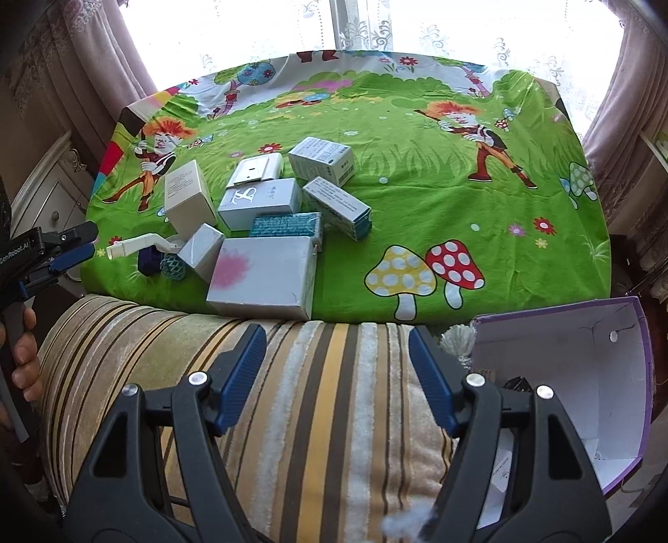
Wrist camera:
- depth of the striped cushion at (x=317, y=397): 131 millimetres
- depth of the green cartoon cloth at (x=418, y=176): 299 millimetres
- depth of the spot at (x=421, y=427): 120 millimetres
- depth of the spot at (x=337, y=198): 243 millimetres
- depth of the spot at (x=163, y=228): 297 millimetres
